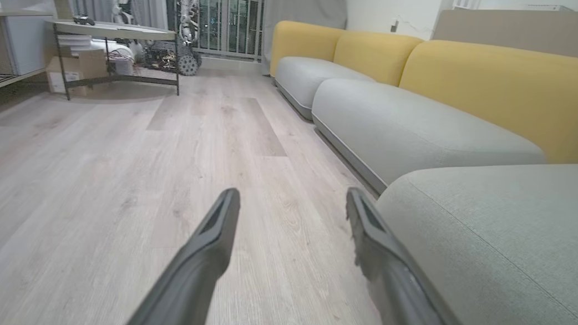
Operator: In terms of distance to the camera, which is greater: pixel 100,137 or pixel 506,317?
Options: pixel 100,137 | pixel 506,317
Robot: pixel 100,137
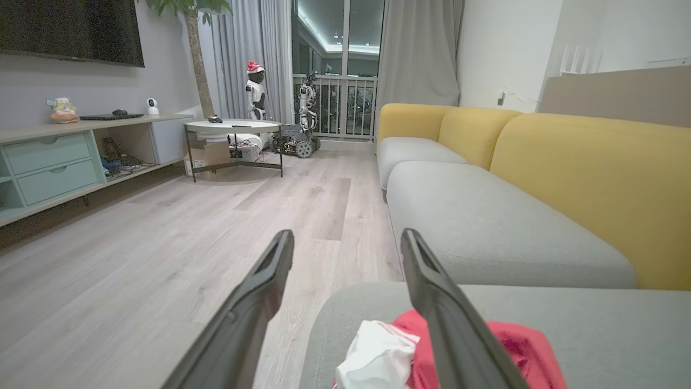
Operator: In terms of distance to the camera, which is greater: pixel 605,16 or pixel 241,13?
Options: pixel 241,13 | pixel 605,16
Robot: pixel 241,13
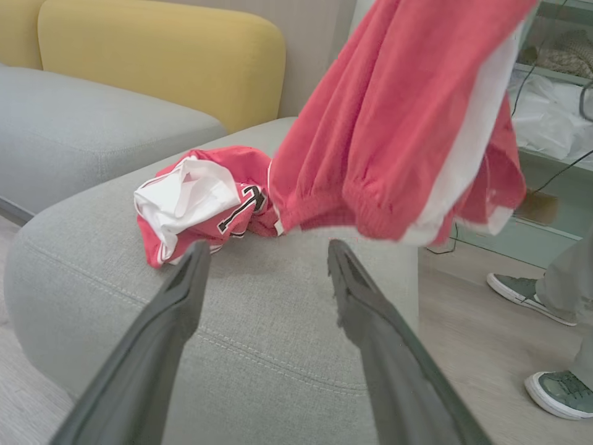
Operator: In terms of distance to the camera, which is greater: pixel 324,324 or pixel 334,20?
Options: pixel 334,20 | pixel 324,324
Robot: pixel 334,20
